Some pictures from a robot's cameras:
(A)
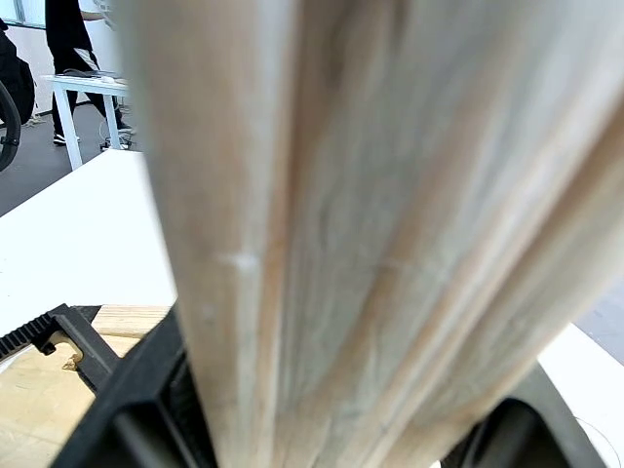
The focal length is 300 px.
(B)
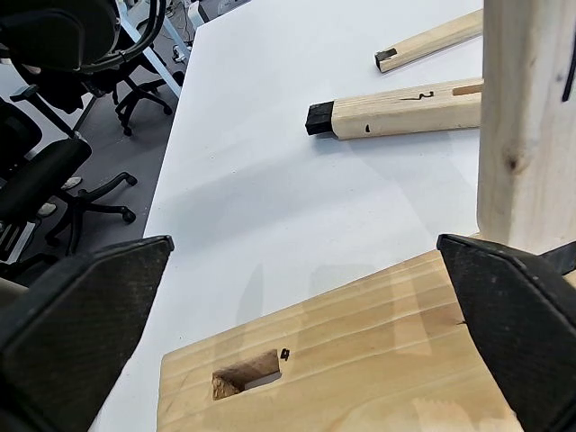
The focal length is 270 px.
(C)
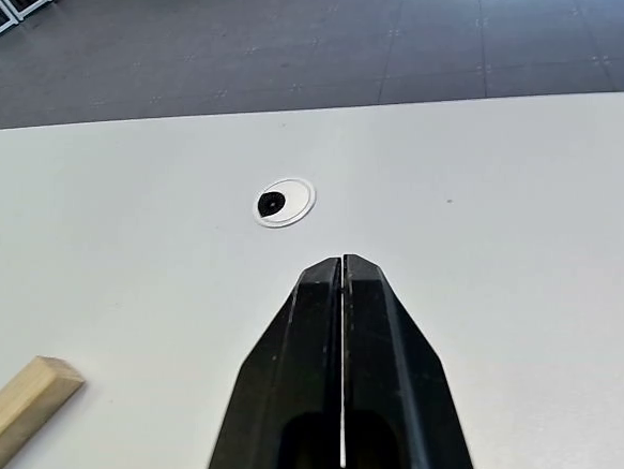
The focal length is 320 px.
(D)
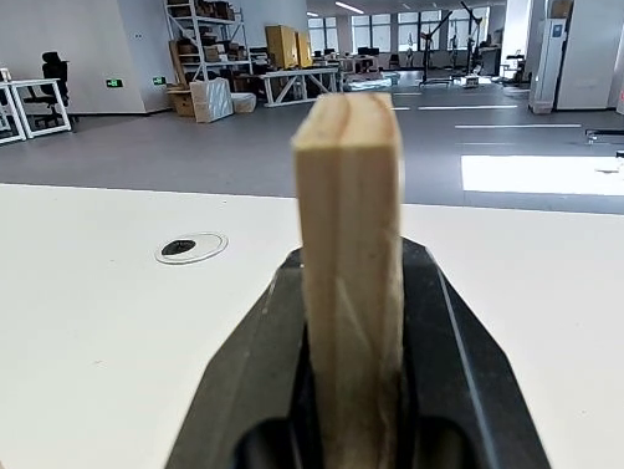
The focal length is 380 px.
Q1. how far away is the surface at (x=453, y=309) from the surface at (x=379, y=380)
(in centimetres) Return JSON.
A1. {"answer_cm": 1.7}

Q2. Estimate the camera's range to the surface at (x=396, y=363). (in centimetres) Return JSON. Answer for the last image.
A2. {"answer_cm": 5.7}

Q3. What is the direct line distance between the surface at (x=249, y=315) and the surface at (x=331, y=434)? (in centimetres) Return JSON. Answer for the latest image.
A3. {"answer_cm": 2.4}

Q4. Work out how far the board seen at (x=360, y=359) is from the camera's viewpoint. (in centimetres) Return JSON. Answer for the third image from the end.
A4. {"answer_cm": 12.0}

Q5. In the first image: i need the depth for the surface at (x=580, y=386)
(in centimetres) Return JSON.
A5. {"answer_cm": 25.9}

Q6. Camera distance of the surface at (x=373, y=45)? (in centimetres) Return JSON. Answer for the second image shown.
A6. {"answer_cm": 31.2}

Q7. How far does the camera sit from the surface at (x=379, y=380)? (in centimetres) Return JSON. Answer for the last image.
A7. {"answer_cm": 5.8}

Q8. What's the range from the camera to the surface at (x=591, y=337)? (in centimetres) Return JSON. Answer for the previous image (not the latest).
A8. {"answer_cm": 17.2}

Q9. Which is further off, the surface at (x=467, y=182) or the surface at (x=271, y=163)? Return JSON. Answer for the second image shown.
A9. {"answer": "surface at (x=271, y=163)"}

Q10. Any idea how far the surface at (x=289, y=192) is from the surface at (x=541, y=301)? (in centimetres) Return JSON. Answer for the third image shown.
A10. {"answer_cm": 21.4}

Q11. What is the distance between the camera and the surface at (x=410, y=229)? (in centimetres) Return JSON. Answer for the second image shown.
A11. {"answer_cm": 17.7}

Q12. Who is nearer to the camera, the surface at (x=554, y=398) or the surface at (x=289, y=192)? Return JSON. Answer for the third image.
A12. {"answer": "surface at (x=554, y=398)"}

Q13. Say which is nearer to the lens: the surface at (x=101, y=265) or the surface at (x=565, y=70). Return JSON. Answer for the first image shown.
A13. {"answer": "surface at (x=565, y=70)"}

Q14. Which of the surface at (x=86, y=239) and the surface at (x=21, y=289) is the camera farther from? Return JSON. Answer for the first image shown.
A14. {"answer": "surface at (x=86, y=239)"}

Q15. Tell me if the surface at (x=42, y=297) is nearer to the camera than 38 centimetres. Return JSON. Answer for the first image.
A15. {"answer": true}

